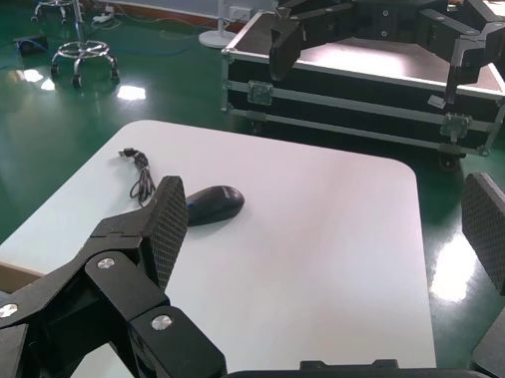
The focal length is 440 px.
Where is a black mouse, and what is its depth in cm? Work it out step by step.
Position in the image: (214, 205)
Edge pixels: (210, 188), (218, 220)
Apparent span = sqrt((218 - 210)^2 + (220 - 188)^2) = 33 px
Physical span: about 5.2 cm
Depth = focal length * physical span / apparent span = 440 * 5.2 / 33 = 69.3 cm
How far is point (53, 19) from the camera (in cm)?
332.9
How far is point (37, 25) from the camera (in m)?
3.240
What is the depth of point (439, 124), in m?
1.995
